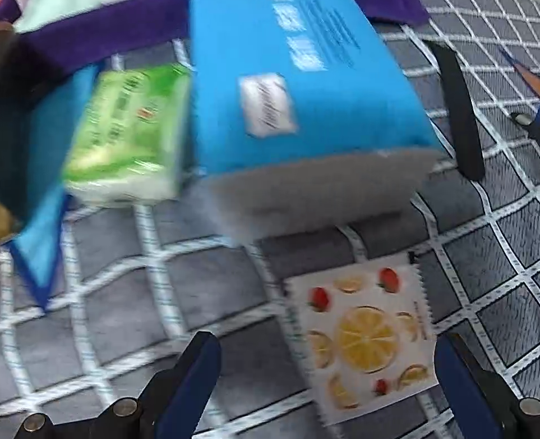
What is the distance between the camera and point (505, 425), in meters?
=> About 0.053 meters.
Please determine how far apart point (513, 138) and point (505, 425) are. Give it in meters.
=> About 0.208 meters.
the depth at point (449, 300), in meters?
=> Looks like 0.145 meters.
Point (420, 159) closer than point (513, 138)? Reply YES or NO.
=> YES
